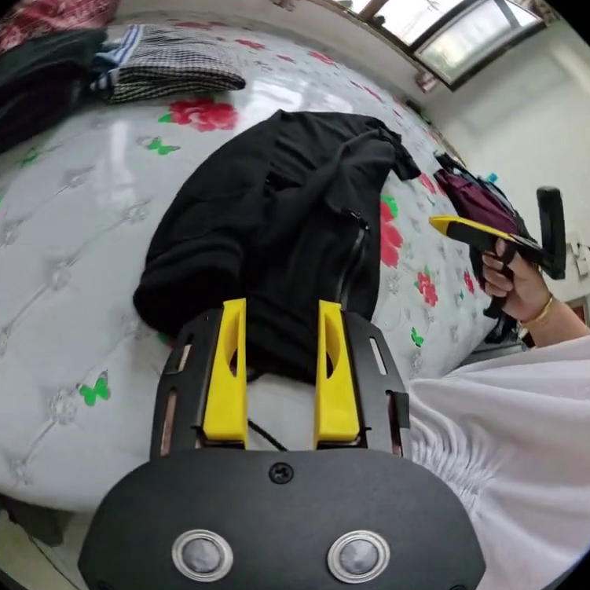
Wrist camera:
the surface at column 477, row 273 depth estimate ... 0.62 m
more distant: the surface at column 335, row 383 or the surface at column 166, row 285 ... the surface at column 166, row 285
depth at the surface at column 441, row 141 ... 1.32 m
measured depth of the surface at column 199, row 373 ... 0.08 m
